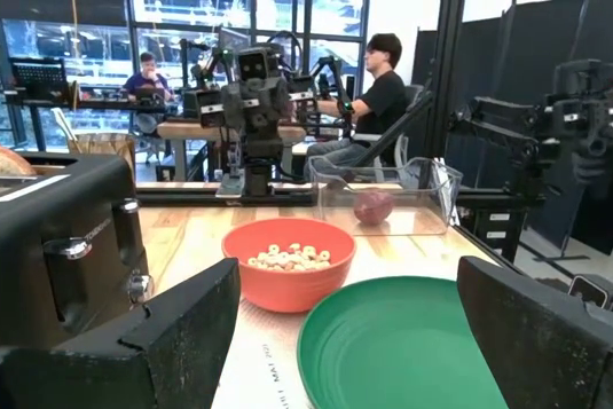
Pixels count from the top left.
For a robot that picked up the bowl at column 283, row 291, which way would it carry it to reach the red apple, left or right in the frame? right
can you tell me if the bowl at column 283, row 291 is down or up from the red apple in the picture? down
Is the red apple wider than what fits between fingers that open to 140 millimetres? no
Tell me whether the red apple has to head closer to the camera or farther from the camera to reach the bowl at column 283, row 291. closer
